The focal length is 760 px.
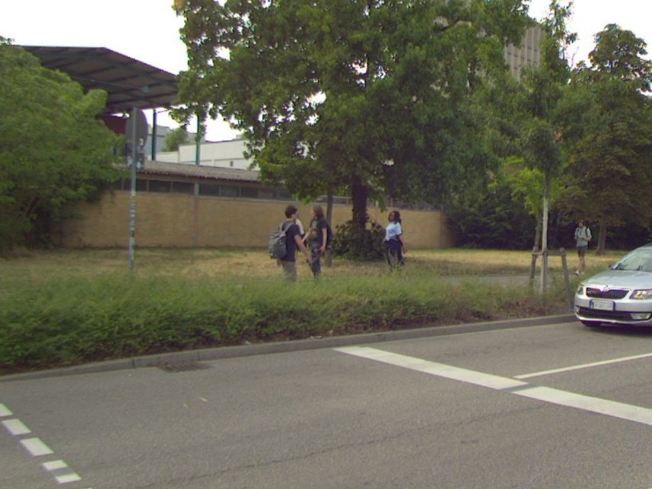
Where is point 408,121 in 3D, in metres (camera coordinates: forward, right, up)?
(19.26, 2.16, 3.05)

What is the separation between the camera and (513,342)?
1032 centimetres

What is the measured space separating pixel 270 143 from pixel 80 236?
1018cm

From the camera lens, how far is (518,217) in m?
42.2

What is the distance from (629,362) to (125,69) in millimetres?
44652

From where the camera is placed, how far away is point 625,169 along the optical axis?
33464 mm

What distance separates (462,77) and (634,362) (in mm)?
11930

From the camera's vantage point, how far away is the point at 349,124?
19297 mm

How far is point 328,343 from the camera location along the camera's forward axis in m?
10.3

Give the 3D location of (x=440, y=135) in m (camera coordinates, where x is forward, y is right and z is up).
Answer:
(19.29, 2.97, 2.71)

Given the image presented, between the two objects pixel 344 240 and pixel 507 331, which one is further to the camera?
pixel 344 240

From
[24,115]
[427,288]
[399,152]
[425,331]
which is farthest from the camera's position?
[399,152]

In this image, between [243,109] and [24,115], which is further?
[243,109]

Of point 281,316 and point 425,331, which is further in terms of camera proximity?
point 425,331

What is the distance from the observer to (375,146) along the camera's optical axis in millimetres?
20207

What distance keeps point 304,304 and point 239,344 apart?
3.85 feet

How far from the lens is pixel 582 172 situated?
34858 mm

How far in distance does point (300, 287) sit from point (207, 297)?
5.29ft

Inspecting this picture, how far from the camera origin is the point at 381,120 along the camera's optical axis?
19.5 metres

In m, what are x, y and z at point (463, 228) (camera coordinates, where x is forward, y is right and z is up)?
(41.30, 7.67, 0.84)

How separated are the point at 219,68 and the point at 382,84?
6.96m

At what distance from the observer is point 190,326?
373 inches

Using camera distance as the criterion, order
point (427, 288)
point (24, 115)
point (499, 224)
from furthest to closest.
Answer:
point (499, 224) → point (24, 115) → point (427, 288)
